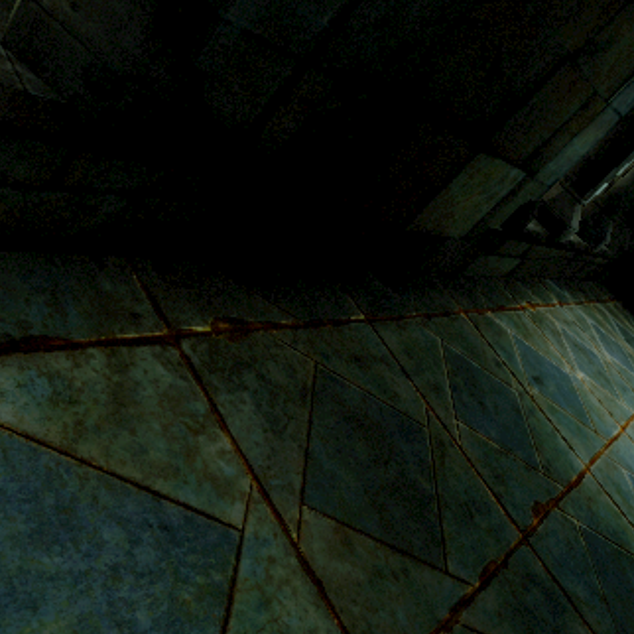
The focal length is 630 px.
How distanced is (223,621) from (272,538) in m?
0.21

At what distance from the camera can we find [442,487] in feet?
5.92

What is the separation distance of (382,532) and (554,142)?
5.89ft

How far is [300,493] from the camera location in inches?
56.4

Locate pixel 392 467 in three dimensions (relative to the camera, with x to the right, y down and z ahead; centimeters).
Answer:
(22, 41, 172)

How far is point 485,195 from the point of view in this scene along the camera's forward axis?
101 inches

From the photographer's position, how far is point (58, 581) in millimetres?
996

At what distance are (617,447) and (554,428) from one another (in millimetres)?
621

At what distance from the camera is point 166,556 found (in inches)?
44.5

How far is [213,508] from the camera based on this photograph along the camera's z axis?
1.26m

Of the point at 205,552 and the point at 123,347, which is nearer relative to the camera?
the point at 205,552

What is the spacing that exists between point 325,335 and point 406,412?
0.35 metres

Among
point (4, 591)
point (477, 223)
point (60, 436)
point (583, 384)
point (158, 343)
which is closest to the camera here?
point (4, 591)

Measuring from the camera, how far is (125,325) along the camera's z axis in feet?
4.73

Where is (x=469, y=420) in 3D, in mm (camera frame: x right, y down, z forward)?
(550, 365, 2200)

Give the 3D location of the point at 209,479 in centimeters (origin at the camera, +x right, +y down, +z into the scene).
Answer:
(-20, 32, 130)

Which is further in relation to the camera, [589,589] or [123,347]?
[589,589]

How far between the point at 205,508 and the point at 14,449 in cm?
35

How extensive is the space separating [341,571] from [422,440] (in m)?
0.64

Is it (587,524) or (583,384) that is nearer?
(587,524)

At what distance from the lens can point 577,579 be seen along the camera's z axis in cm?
194

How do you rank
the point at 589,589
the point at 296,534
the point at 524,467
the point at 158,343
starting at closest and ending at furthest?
the point at 296,534
the point at 158,343
the point at 589,589
the point at 524,467

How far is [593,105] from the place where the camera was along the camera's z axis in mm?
2421
